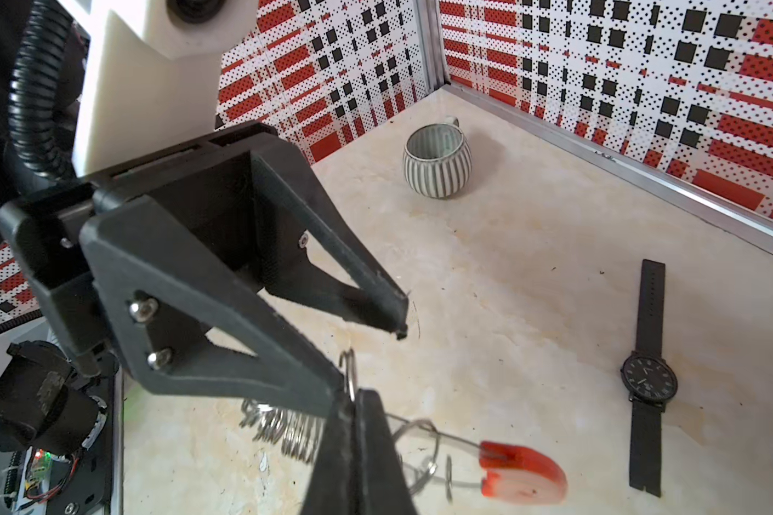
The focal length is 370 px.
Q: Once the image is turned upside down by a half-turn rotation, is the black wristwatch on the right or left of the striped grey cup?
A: left
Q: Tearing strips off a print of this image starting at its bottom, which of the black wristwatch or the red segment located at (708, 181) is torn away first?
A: the black wristwatch
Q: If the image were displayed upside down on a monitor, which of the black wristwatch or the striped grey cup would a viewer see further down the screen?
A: the striped grey cup
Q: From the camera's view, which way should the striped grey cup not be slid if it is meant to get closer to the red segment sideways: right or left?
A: left
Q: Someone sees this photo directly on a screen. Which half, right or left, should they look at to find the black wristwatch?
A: right
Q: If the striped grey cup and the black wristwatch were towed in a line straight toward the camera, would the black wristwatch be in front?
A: yes
